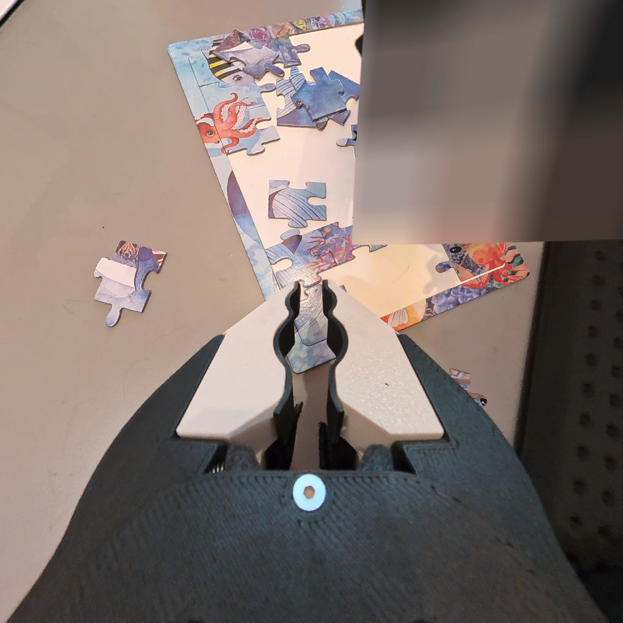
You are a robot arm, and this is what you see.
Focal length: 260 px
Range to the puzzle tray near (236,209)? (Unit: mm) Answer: 207 mm
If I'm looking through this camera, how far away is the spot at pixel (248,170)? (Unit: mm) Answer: 215 mm
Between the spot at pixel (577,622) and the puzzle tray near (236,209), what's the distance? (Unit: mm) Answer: 233 mm
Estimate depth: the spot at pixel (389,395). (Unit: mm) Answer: 72 mm
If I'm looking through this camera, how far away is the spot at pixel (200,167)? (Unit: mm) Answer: 211 mm
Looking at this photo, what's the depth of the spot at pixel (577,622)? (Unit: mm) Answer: 38 mm
